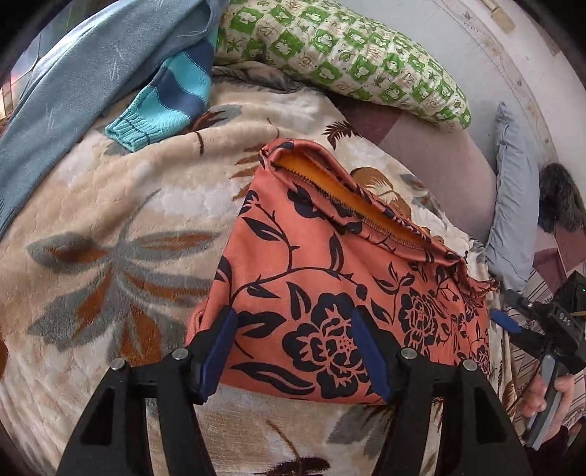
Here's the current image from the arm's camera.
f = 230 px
Range to the blanket seen at <110, 227>? Report lengths in millimetres.
123 mm
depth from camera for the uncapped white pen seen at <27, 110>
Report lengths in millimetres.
No uncapped white pen in view
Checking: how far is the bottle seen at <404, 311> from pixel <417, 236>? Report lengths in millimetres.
Bottle not visible
